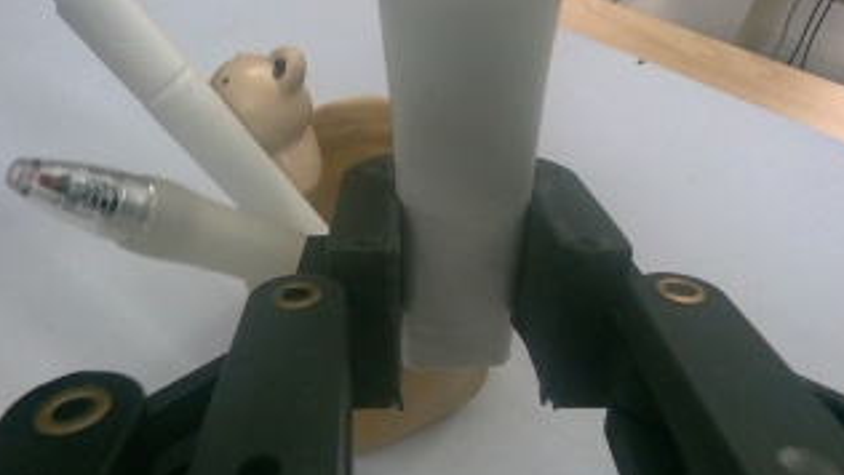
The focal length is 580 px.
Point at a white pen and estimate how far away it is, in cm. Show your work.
Location: (137, 209)
Edges: (141, 251), (165, 180)
Apparent span = √((165 - 141)² + (251 - 180)²) = 75 px
Real span ≈ 1.1 cm
Distance from the camera = focal length · real span / apparent span = 580 · 1.1 / 75 = 8.5 cm
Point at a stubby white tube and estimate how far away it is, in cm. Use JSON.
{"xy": [100, 12], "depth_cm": 10.3}
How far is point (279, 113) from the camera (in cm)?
13.5
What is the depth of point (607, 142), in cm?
28.7
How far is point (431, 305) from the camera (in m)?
0.10
